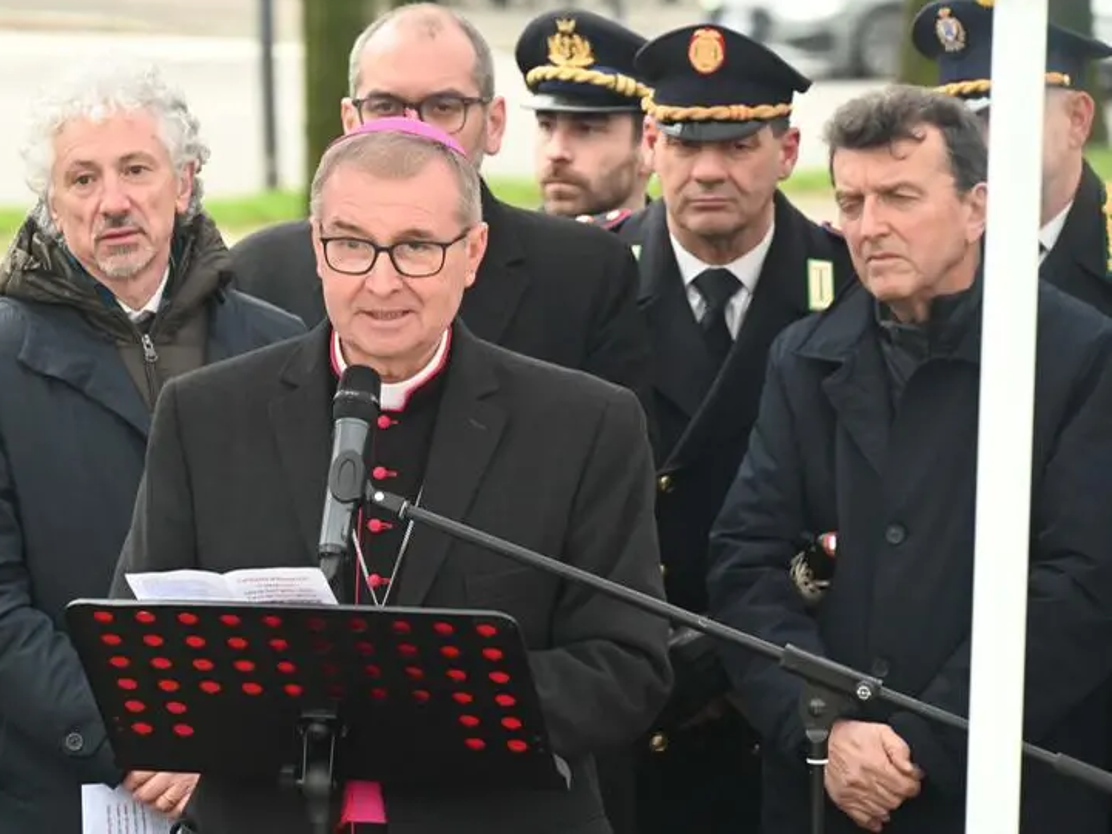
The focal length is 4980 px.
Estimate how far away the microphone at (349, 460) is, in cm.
691.4
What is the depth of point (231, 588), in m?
7.211
